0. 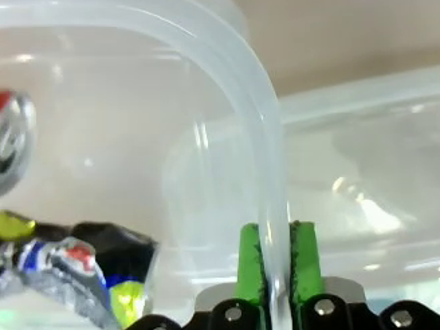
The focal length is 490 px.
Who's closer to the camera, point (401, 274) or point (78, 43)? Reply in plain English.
That's point (78, 43).
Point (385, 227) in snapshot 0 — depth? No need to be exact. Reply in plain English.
The depth is 372 millimetres.
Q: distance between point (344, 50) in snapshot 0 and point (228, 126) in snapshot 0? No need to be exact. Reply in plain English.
It's about 95 millimetres.
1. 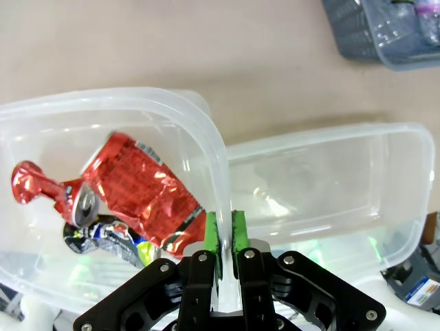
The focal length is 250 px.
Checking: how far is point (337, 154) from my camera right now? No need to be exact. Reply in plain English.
It's about 337 millimetres away.
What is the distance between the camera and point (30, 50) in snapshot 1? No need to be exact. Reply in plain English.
Point (30, 50) in snapshot 1 sits about 304 millimetres away.
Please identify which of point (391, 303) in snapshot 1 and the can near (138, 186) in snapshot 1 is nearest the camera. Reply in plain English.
Closer: the can near (138, 186) in snapshot 1
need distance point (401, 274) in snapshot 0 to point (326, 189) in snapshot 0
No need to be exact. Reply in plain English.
Best guess: 106 millimetres.
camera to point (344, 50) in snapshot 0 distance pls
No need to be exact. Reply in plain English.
The camera is 321 millimetres from point (344, 50) in snapshot 0.
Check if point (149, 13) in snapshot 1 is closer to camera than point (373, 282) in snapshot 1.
yes
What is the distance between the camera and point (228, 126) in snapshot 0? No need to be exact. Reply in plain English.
Maybe 327 millimetres.
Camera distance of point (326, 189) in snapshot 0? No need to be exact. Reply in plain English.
About 367 millimetres.
